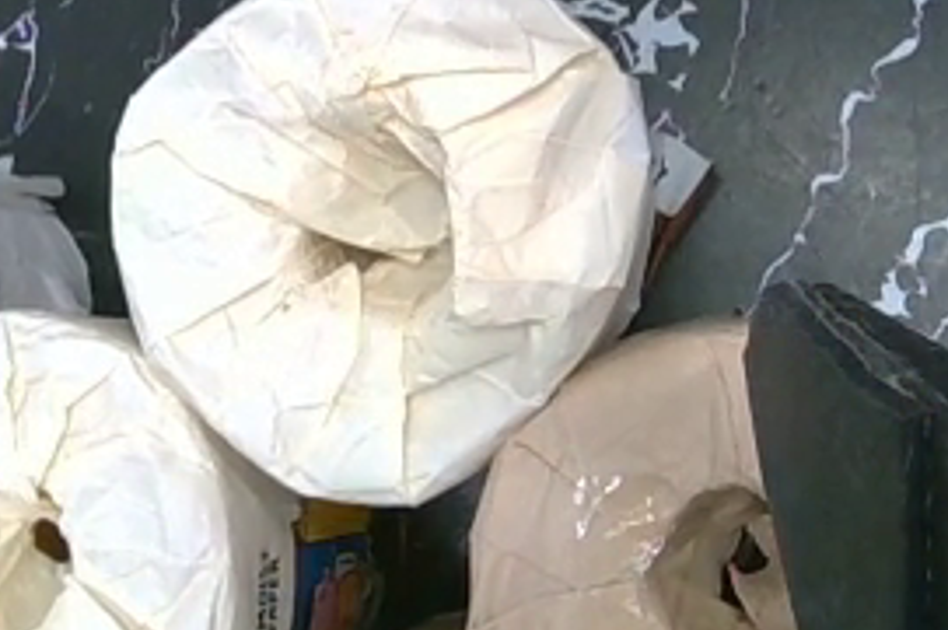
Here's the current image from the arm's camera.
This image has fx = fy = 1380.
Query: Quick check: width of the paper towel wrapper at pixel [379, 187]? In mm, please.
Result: 111
